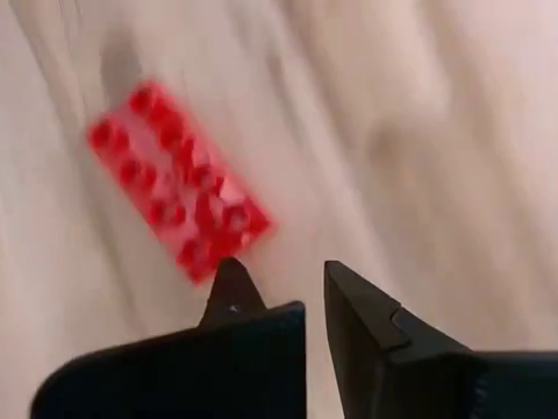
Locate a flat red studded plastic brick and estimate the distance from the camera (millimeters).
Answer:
[178,180], 138 millimeters

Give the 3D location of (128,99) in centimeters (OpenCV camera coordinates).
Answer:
(-5.6, -4.1, 14.4)

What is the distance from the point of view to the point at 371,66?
5.34 inches

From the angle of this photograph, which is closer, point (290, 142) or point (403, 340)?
point (403, 340)

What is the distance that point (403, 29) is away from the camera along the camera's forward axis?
0.444 feet

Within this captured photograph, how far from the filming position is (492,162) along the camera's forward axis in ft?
0.419

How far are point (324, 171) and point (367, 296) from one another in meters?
0.063

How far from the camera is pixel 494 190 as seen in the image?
127 millimetres

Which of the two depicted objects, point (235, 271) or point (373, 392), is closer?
point (373, 392)

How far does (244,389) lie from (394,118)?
0.364ft

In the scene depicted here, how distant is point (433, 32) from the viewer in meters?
0.134

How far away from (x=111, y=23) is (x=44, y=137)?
5.1cm

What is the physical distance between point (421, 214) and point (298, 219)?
0.141 feet

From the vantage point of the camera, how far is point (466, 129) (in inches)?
5.11

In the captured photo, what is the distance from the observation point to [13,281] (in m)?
0.145

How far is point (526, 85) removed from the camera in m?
0.129

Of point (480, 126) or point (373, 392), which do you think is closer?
point (373, 392)

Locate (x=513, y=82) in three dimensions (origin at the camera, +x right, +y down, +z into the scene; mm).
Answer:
(83, -45, 129)
